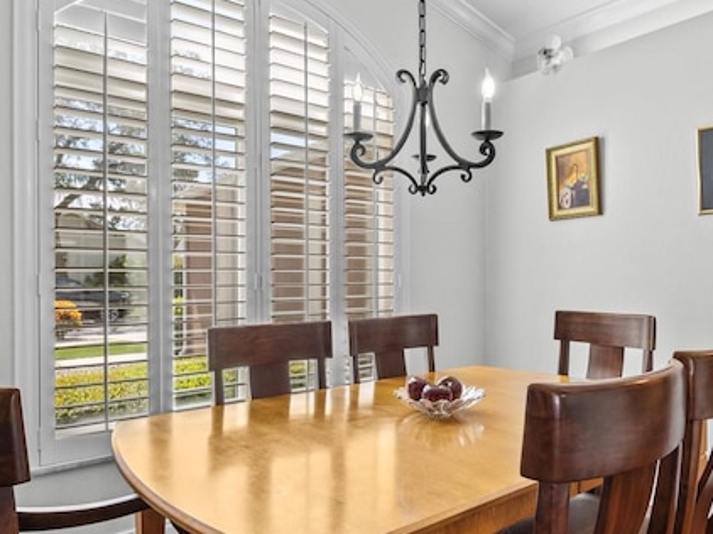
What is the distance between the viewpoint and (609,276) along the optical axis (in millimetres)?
3249

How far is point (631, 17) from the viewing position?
344 cm

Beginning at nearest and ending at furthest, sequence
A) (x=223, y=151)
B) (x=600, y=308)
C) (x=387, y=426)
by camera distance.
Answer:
(x=387, y=426) < (x=223, y=151) < (x=600, y=308)

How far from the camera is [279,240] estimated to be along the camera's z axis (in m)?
2.91

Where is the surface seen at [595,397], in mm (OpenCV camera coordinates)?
(340, 186, 813)

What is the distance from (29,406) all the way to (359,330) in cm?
128

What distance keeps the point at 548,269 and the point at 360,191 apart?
127 centimetres

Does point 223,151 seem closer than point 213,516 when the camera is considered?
No

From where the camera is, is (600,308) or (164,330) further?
(600,308)

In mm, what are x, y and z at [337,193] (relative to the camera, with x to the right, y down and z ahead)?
(-97, -386, 3150)

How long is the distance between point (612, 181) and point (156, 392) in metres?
2.60

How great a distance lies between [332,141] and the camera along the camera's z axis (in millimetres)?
3110

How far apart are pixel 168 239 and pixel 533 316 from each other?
223 cm

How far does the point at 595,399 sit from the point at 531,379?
5.03 ft

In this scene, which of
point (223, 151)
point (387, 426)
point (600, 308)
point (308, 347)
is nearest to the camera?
point (387, 426)

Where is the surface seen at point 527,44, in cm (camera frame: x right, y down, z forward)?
(117, -150, 400)

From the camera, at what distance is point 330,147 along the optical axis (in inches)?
122

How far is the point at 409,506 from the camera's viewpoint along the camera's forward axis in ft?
3.57

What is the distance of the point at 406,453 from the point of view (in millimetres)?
1393

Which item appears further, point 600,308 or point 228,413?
point 600,308

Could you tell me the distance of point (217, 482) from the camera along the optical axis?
4.02 feet

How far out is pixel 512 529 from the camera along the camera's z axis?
1.69 metres

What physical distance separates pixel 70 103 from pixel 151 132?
31cm
